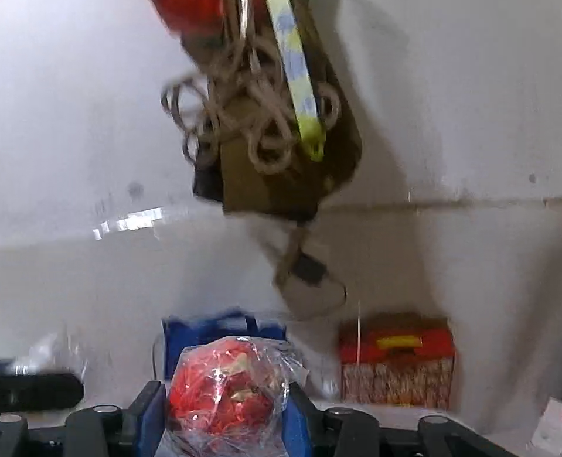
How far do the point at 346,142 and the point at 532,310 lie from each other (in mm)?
664

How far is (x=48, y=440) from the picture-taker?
78 millimetres

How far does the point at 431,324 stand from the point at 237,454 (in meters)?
0.908

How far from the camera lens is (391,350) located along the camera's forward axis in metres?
0.896

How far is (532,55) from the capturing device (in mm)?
902

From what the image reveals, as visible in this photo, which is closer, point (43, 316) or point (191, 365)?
point (191, 365)

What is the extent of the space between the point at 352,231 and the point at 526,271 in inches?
17.78

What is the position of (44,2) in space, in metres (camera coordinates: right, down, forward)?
(-0.552, -0.588, 0.864)

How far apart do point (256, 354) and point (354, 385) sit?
2.744ft

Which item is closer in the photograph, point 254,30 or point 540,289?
point 254,30

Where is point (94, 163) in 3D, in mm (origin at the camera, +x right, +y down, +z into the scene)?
(-405, -153, 895)

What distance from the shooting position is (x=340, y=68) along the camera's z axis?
90.0 cm

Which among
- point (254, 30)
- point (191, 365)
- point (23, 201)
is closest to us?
point (191, 365)

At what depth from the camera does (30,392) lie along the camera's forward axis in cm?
12.9

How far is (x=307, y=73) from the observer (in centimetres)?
61.4

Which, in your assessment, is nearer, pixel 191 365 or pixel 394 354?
pixel 191 365

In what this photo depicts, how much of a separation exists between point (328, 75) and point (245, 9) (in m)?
0.176

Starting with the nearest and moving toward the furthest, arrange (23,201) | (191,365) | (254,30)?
(191,365) → (254,30) → (23,201)

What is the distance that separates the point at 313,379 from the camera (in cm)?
94.5

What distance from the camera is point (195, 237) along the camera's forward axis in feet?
2.979

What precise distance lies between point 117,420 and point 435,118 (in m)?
0.951

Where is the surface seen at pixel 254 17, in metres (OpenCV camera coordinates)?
(-0.034, -0.351, 0.665)

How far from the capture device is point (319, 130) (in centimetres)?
61.9
